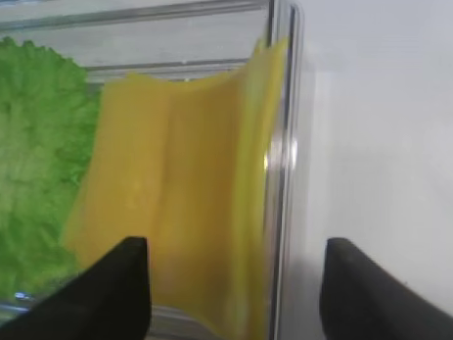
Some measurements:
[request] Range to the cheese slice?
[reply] about 18.5 centimetres
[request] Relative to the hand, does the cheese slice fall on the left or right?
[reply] left
